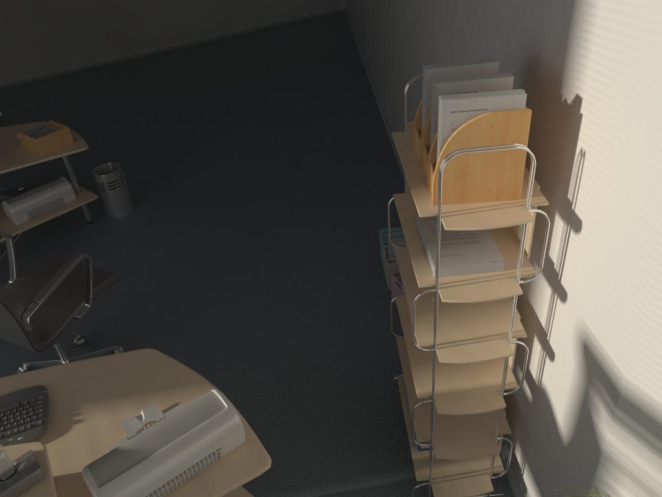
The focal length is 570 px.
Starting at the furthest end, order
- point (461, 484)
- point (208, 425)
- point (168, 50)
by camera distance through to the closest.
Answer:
point (168, 50) → point (461, 484) → point (208, 425)

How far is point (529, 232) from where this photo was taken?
1.74m

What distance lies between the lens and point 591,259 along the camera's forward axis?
4.90 feet

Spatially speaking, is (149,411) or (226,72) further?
(226,72)

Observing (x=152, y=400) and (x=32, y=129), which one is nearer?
(x=152, y=400)

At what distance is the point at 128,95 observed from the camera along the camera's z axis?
22.0 ft

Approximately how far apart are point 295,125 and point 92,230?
222 centimetres

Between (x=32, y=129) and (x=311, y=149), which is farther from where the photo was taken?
(x=311, y=149)

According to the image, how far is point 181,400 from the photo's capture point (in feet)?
6.34

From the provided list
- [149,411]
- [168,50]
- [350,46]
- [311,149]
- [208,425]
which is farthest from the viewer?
[168,50]

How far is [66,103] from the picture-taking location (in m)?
6.63

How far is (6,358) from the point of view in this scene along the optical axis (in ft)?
10.6

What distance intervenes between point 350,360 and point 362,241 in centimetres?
109

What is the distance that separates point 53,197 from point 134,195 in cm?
80

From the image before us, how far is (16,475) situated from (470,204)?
141cm

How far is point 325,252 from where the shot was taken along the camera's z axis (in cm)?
383

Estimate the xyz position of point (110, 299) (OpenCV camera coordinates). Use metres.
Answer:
(-1.38, 0.32, 3.59)

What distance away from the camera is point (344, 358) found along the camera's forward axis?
3028 millimetres

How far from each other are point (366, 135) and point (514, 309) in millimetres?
3738

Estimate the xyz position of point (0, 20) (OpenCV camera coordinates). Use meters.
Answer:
(-4.03, -2.77, 6.98)

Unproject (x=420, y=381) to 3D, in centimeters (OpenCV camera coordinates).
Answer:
(32, 47, 205)

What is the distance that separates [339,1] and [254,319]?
23.8ft

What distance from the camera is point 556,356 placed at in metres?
1.80
